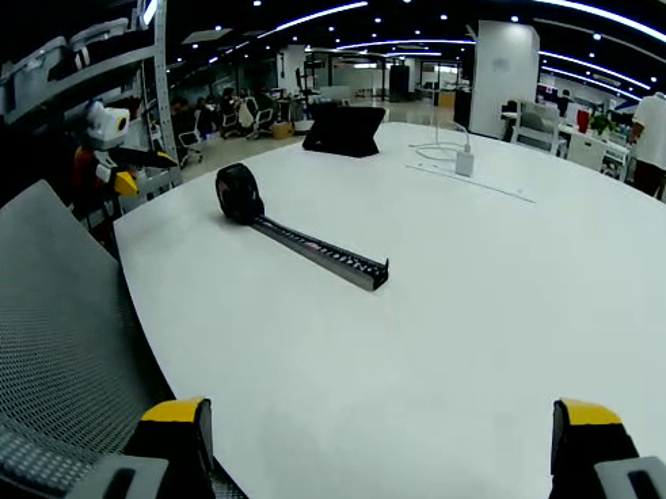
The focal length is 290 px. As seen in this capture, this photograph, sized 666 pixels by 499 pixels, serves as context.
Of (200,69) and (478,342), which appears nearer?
(478,342)

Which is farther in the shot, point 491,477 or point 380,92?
point 380,92

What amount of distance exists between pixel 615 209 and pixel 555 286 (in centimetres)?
46.6

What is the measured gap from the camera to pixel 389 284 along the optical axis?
0.942 feet

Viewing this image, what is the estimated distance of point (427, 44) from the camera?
16.296 ft

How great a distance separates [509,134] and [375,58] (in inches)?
156.90

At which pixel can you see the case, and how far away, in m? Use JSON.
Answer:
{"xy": [239, 193], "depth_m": 0.404}

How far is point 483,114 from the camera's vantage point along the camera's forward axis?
15.691 ft

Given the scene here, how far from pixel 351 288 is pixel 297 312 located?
0.199 ft

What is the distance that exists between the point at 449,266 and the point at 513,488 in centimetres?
23.9

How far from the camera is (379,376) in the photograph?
0.200 metres

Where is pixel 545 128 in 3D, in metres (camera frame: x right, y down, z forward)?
(2.061, -1.288, 2.117)

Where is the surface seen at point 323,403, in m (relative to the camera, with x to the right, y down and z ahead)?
(-0.010, 0.109, 0.185)

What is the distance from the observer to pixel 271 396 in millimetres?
192

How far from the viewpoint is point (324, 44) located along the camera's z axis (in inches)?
217.73

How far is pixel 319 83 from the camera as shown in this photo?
5.598m

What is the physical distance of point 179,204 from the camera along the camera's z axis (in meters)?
0.563

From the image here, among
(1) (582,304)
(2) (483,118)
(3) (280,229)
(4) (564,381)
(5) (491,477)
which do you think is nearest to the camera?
(5) (491,477)
